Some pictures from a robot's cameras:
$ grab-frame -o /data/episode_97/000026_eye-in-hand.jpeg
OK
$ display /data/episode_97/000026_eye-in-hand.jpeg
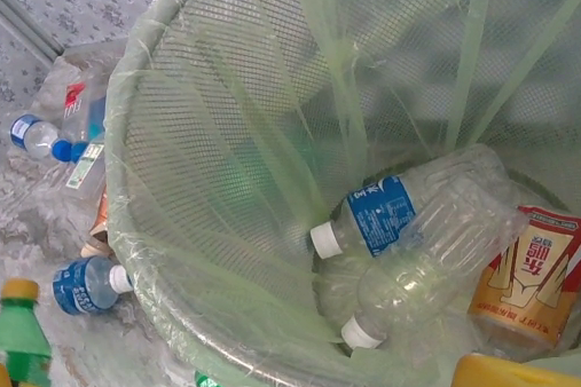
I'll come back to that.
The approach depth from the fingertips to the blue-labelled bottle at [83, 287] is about 33.3 cm.
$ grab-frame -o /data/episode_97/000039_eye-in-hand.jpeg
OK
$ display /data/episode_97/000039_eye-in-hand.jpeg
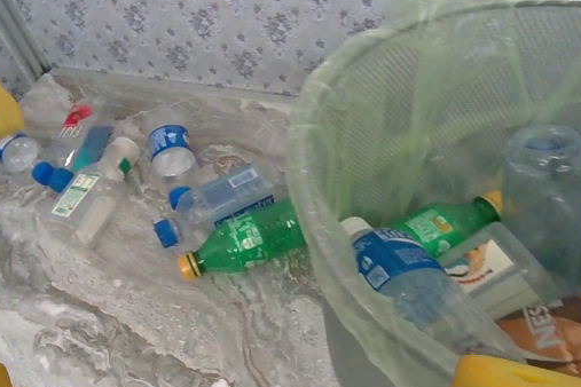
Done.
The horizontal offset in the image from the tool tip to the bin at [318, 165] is 4.7 cm to the right.
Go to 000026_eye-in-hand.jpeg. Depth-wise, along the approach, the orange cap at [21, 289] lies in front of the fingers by 23.6 cm.
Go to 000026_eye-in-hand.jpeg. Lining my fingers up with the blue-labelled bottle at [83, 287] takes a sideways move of 15.5 cm to the left.
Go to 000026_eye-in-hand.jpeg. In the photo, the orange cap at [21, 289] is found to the left of the gripper.
